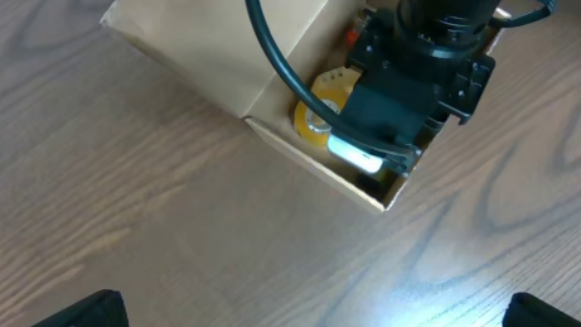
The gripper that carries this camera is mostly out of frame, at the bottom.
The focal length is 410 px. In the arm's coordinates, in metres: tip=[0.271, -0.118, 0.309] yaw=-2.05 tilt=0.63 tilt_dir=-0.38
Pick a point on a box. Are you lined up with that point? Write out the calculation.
Box: at (177, 11)
Going straight down, the gripper lands at: (330, 257)
Error right in the picture ~ -0.136 m
Error up in the picture ~ 0.213 m
Picture right, in the arm's axes = (cos(yaw), sin(yaw)) = (cos(-2.05), sin(-2.05)) = (-0.461, -0.887)
Picture up, in the arm's axes = (-sin(yaw), cos(yaw)) = (0.887, -0.461)
Move = error right * picture right + error up * picture up = -0.136 * (-0.461, -0.887) + 0.213 * (0.887, -0.461) = (0.252, 0.022) m
Target = tip + move = (0.271, -0.118) + (0.252, 0.022) = (0.523, -0.096) m
Distance to move = sqrt(0.252**2 + 0.022**2) = 0.253 m
Lined up (within 0.02 m)? 0.253 >= 0.02, so no
